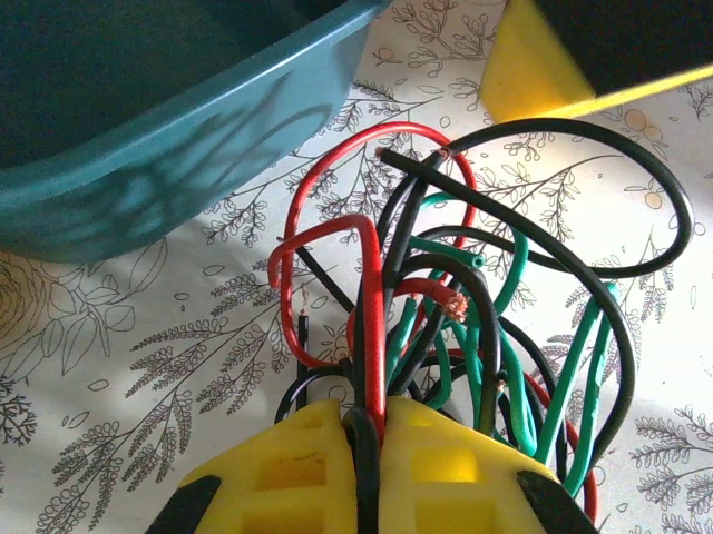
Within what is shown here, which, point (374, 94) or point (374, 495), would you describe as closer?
point (374, 495)

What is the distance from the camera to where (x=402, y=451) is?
0.228ft

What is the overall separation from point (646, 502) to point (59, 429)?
0.183 metres

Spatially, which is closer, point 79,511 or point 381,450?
point 381,450

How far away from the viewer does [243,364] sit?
0.136 m

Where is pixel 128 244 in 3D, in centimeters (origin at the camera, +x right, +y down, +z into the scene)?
(-6.9, -0.7, 12.9)

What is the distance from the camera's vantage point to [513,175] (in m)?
0.178

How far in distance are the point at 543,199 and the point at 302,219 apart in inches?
3.86

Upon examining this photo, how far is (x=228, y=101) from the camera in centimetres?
9.4

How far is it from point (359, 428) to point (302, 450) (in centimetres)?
1.0

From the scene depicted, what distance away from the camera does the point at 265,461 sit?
7.0cm

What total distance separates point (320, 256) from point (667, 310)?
0.137 m

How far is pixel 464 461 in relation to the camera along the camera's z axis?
70 millimetres

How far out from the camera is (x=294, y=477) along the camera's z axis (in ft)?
0.233

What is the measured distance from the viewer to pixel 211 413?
13.0 centimetres

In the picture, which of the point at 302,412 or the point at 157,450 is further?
the point at 157,450

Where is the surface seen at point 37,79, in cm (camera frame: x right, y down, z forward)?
(-11.6, -6.8, 15.4)
